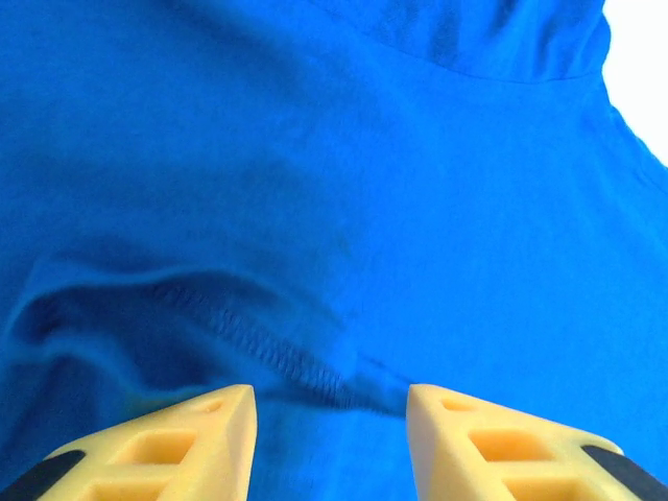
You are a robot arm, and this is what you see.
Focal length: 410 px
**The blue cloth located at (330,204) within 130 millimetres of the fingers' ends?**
Yes.

